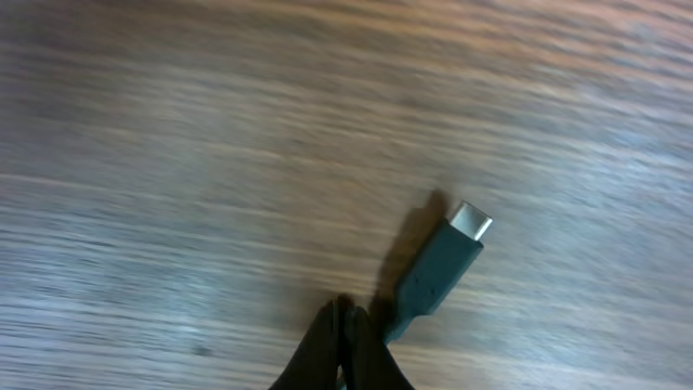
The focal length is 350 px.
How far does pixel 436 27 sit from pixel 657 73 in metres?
0.055

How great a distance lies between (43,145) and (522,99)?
4.55 inches

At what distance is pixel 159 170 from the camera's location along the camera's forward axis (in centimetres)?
8.6

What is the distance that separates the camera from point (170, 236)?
9.0 centimetres

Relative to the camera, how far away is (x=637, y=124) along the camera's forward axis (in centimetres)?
8.6

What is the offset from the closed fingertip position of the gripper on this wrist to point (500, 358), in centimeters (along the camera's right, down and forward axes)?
(4.6, 1.3, 0.7)

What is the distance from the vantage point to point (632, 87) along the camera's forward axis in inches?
3.32

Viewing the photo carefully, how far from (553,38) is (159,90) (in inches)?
3.65

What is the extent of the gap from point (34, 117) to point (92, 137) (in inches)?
0.53

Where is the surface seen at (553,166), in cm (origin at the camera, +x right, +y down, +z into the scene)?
(5.3, -0.7, 8.8)

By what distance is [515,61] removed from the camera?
0.270 ft

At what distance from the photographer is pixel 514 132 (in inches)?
3.39

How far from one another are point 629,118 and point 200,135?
0.105 metres

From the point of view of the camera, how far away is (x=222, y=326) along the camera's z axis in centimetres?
9.6

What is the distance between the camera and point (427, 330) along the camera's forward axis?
9.9cm

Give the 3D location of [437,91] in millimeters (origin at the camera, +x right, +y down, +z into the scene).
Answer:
(23, -24, 83)

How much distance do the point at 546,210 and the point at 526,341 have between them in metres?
0.039

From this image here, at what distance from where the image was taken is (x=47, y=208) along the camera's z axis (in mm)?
87

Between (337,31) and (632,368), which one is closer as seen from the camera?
(337,31)

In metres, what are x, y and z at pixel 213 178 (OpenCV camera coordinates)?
(-0.032, -0.004, 0.087)

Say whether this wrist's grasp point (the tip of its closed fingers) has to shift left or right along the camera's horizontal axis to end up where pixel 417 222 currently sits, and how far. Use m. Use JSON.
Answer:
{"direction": "right", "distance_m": 0.019}

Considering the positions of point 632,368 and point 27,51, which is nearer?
point 27,51

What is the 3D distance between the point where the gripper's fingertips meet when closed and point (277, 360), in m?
0.023

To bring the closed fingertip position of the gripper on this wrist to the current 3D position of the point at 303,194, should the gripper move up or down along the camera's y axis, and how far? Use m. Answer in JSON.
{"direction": "up", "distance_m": 0.035}
